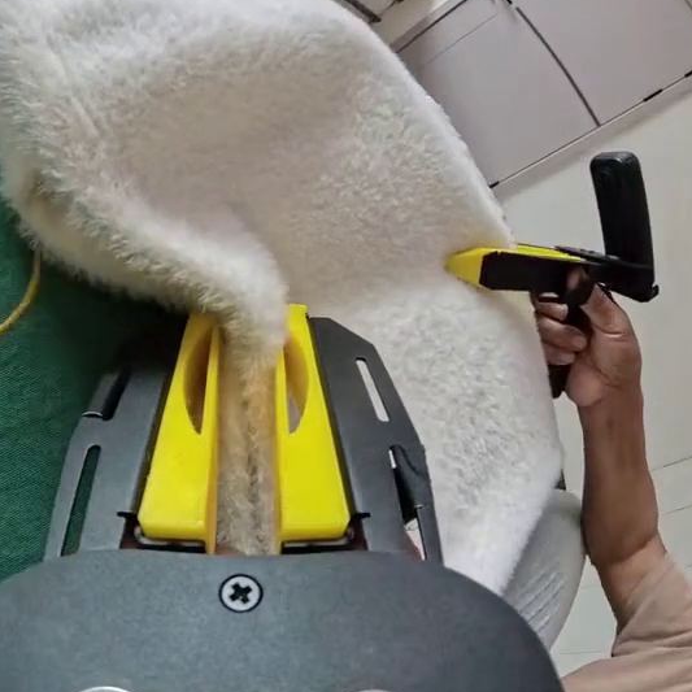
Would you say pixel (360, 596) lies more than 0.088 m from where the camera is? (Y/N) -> N
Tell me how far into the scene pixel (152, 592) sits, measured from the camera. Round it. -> 0.04 m
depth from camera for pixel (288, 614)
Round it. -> 0.05 m
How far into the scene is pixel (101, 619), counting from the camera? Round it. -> 0.04 m
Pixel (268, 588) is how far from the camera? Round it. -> 0.05 m
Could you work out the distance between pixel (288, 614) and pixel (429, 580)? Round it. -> 0.02 m
